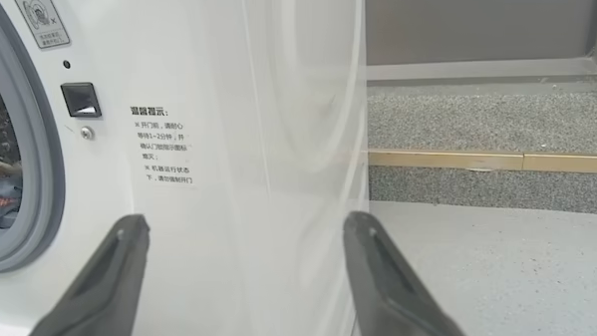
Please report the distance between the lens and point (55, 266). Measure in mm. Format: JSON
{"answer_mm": 389}

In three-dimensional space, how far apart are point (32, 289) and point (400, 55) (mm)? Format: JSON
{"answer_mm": 968}

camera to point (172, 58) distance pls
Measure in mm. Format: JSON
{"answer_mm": 239}

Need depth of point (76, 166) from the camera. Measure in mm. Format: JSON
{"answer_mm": 321}

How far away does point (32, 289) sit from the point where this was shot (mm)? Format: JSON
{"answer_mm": 417}

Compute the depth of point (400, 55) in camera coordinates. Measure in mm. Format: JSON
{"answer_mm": 1173}

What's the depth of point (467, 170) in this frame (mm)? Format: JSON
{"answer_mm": 961}

